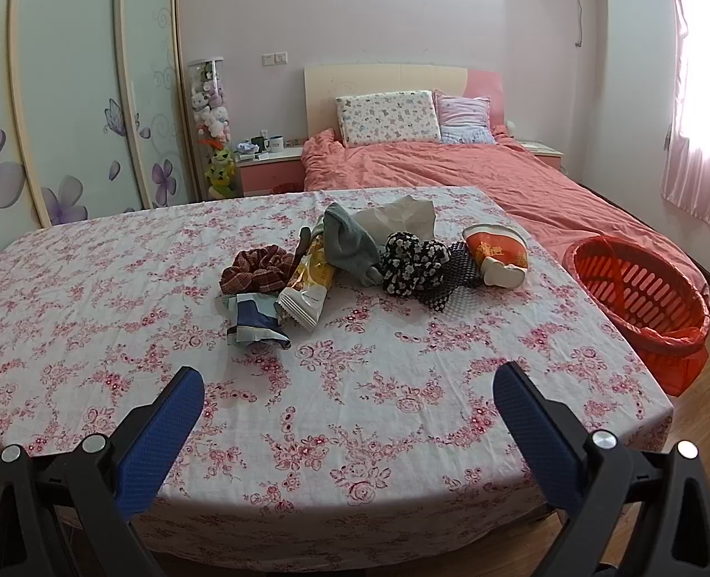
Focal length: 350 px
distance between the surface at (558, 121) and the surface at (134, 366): 136 inches
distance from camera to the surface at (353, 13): 75 inches
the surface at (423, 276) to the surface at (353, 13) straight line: 97 inches
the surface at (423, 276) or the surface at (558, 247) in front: the surface at (423, 276)
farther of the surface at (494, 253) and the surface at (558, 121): the surface at (558, 121)
